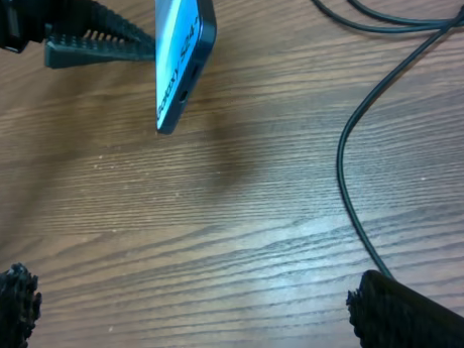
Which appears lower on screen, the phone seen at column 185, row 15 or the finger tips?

the finger tips

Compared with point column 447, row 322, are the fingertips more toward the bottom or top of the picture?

top

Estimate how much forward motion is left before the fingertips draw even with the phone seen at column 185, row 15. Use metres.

0.109 m

